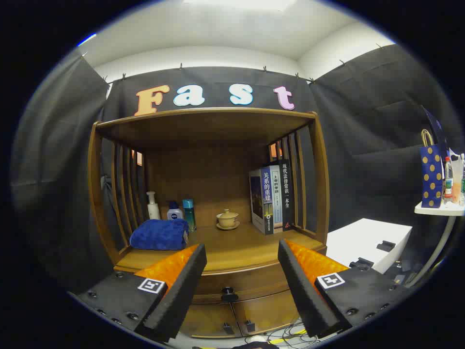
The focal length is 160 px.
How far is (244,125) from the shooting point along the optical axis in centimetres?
44.3

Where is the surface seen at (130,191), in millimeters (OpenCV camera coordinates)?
(-365, 66, 483)

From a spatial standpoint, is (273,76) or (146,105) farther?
(273,76)

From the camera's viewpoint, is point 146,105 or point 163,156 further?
point 146,105

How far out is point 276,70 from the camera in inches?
57.25

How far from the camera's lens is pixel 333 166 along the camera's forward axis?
1224 mm

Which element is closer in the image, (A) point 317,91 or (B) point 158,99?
(B) point 158,99

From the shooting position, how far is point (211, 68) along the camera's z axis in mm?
1268

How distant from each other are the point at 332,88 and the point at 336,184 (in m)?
1.179

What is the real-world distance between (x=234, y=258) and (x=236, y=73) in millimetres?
1723

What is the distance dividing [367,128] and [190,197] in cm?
146.7

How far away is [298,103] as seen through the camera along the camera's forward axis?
1397 mm

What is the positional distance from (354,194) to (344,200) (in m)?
0.114

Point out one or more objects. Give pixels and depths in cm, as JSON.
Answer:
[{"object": "countertop", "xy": [235, 247], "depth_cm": 43.1}, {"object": "wooden cabinet", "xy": [211, 194], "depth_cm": 70.0}]

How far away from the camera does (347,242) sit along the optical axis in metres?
0.538

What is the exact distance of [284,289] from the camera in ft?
1.011

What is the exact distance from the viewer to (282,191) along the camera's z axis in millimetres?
530

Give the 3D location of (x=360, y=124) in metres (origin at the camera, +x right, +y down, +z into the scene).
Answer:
(1.115, -0.529, 0.987)
